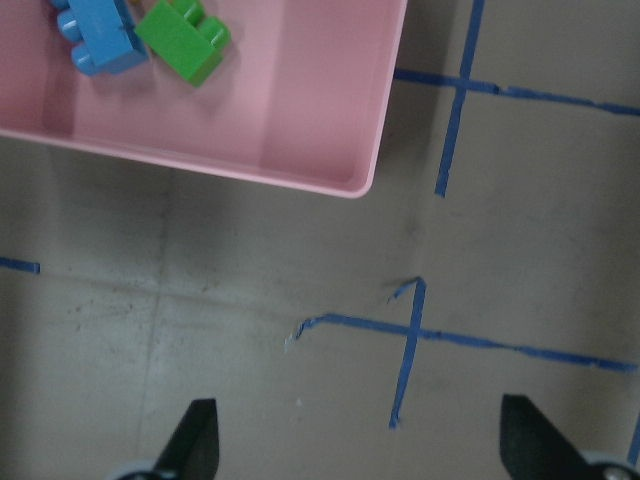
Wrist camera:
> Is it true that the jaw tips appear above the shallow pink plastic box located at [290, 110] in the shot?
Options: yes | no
no
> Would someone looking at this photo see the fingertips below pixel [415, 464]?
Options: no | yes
no
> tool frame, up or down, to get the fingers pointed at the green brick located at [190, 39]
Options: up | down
up
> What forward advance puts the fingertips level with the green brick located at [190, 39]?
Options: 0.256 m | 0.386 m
0.256 m
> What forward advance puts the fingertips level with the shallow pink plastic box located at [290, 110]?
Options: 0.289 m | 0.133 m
0.289 m
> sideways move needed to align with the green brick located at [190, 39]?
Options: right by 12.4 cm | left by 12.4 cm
left by 12.4 cm
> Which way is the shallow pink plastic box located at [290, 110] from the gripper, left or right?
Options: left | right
left
